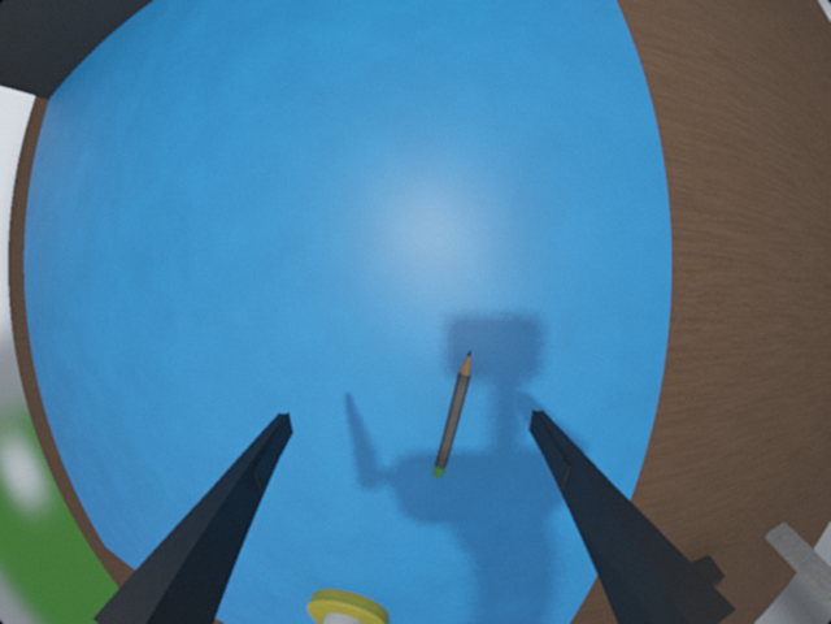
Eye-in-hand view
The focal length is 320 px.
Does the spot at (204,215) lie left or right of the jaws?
Left, no doubt.

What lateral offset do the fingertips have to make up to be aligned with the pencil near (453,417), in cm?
Approximately 2.7 centimetres right.

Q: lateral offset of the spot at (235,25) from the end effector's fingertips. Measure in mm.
Around 163 millimetres left.

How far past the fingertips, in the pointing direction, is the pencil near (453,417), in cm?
I'd say 6.1 centimetres.

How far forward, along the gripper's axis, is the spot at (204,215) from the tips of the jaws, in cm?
I'd say 11.1 centimetres.

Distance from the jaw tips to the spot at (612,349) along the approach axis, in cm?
Approximately 6.0 centimetres.

